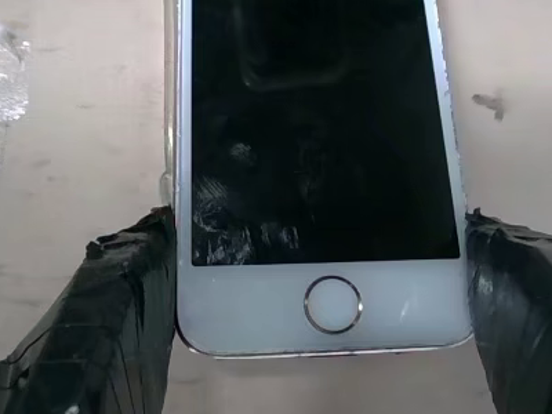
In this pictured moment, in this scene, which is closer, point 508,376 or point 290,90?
point 508,376

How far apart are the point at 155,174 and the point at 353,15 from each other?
0.053 meters

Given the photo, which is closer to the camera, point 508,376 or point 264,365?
point 508,376

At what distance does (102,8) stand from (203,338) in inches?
3.03

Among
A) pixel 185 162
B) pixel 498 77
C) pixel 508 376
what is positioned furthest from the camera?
pixel 498 77

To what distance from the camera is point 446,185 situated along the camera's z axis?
10.6cm

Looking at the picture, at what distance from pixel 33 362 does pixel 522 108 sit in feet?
0.371

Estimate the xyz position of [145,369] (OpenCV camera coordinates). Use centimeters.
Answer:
(-1.8, 2.3, 7.6)

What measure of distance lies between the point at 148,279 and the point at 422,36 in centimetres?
7.8

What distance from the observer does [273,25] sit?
0.109 meters

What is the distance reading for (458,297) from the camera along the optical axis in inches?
3.89

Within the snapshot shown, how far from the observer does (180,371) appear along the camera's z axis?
0.107 m

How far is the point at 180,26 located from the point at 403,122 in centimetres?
4.9

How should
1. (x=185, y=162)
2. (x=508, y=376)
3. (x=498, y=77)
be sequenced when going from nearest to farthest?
(x=508, y=376)
(x=185, y=162)
(x=498, y=77)

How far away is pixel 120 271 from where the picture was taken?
0.244 ft

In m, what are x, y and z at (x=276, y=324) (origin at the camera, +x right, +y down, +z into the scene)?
(0.000, 0.021, 0.096)

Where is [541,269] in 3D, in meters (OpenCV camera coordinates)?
(0.036, 0.008, 0.074)

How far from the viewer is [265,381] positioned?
107mm

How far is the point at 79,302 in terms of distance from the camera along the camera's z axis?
0.068 meters

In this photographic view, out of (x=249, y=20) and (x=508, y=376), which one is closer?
(x=508, y=376)

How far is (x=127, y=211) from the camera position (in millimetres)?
113

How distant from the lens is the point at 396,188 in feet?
0.340

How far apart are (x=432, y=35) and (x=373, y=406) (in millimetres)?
78
